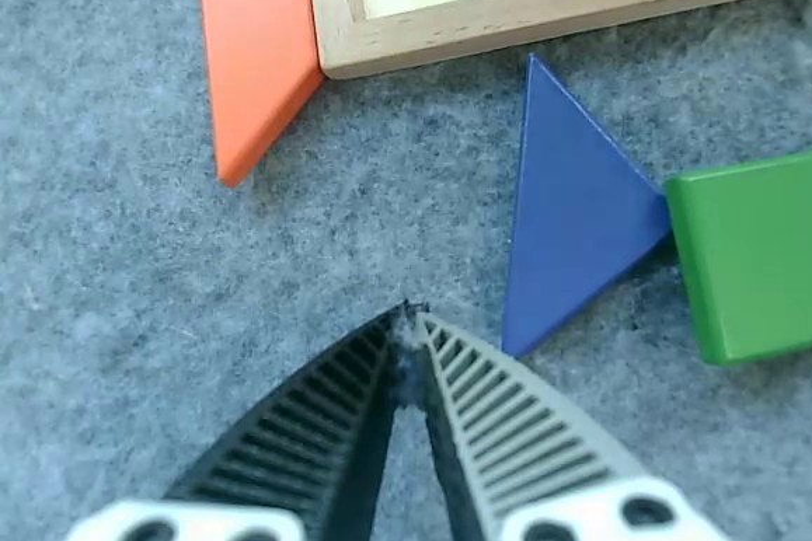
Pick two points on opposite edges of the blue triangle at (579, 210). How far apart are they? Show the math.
Actual size ≈ 2.9 cm
Endpoints: (515, 204), (667, 219)
Apparent size = √((667 − 515)² + (219 − 204)²) = 153 px
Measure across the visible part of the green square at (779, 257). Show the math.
Actual size ≈ 3.4 cm
Endpoints: (758, 161), (799, 350)
Apparent size = √((799 − 758)² + (350 − 161)²) = 193 px
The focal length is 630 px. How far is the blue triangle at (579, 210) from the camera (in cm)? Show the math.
Distance = focal length × actual size / apparent size = 630 × 2.9 / 153 = 11.9 cm
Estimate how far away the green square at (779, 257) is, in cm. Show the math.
Distance = focal length × actual size / apparent size = 630 × 3.4 / 193 = 11.1 cm
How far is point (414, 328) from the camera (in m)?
0.121
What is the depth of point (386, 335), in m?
0.118
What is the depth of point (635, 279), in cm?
13.1
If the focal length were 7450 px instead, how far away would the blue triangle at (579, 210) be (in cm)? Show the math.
Distance = focal length × actual size / apparent size = 7450 × 2.9 / 153 = 141.2 cm
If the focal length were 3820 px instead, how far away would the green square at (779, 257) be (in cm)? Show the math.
Distance = focal length × actual size / apparent size = 3820 × 3.4 / 193 = 67.3 cm
